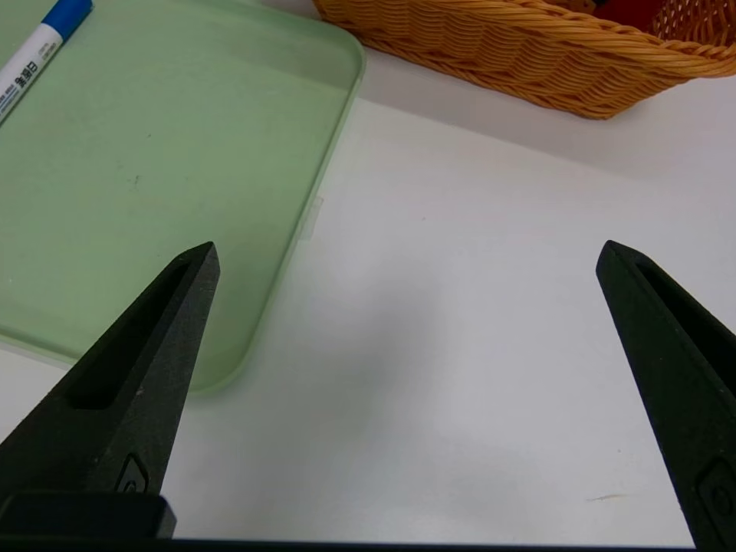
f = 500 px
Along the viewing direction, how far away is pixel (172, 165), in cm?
I'd estimate 31cm.
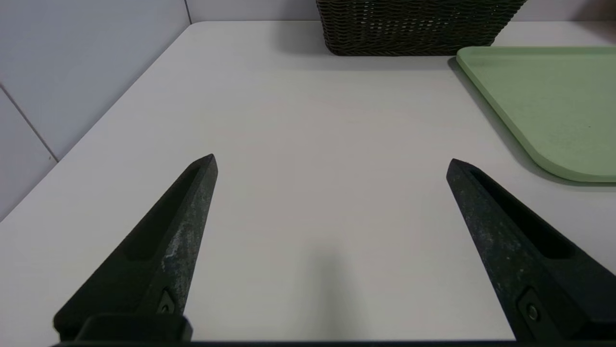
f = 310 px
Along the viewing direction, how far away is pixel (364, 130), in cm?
I'd estimate 31cm.
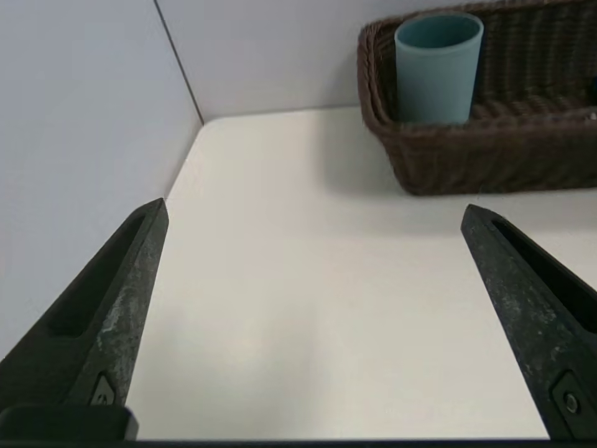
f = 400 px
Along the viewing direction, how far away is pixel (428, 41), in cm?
I'd estimate 38cm.
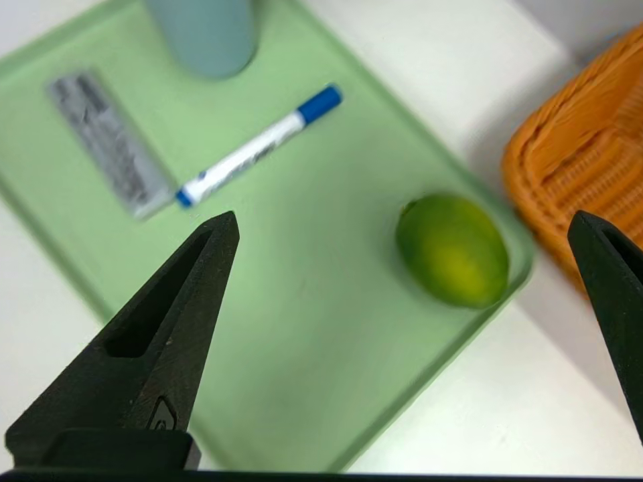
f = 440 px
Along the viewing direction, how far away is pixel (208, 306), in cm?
I'd estimate 10cm.
